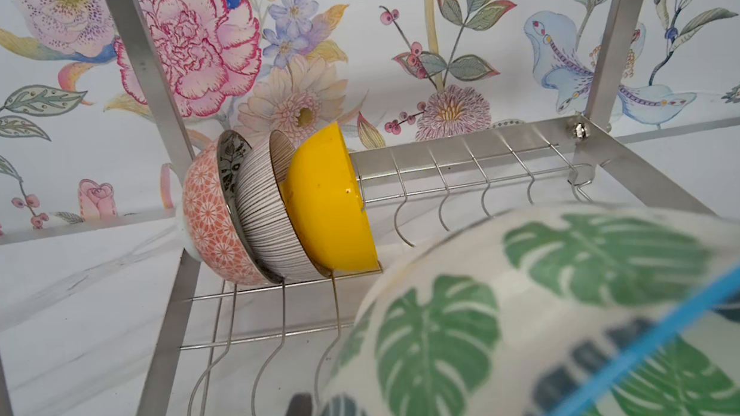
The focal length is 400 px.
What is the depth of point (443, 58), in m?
0.45
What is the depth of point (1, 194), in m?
0.50
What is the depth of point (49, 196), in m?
0.50
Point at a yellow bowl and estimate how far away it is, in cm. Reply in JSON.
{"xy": [320, 185], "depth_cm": 26.2}
